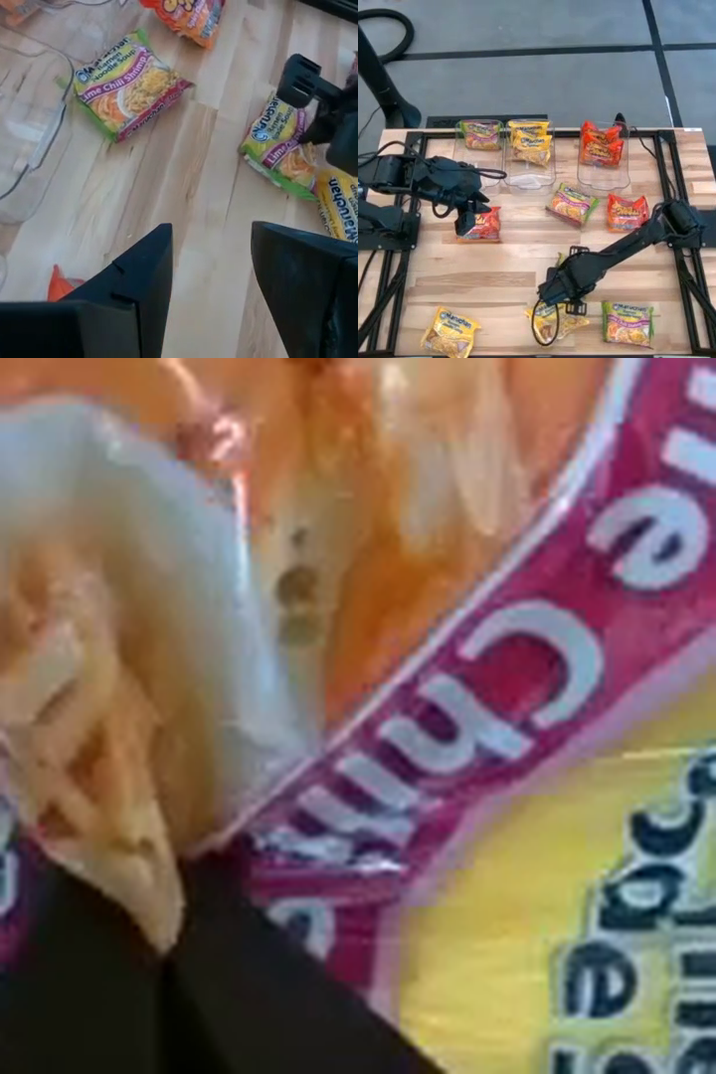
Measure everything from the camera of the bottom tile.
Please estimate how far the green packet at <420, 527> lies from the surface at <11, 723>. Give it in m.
0.027 meters.
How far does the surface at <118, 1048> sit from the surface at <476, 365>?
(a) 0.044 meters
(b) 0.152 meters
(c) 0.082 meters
a
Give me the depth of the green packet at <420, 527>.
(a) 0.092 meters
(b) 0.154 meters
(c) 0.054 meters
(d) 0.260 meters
a
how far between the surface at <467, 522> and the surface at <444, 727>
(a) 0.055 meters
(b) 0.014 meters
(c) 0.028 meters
b
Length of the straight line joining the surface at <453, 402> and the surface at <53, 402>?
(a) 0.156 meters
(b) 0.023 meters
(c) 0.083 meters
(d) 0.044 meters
b
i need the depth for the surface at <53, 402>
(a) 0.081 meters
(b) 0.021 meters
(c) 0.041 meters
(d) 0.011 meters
a
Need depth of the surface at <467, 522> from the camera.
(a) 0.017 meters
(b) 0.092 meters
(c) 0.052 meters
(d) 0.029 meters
b
